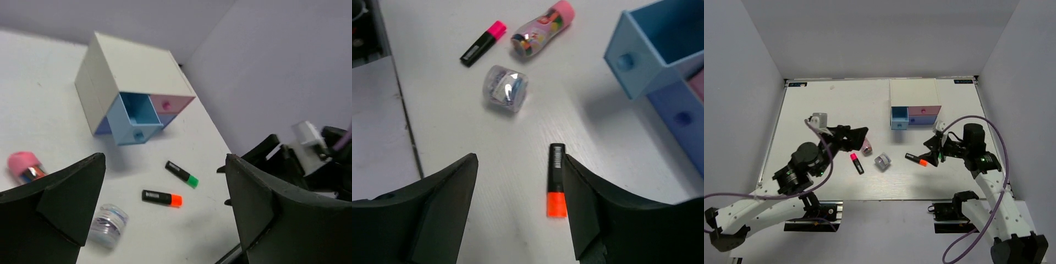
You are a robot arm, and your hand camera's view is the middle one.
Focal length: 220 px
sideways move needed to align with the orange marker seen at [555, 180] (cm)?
Right: 4.5 cm

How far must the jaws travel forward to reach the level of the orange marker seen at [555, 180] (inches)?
2.4 in

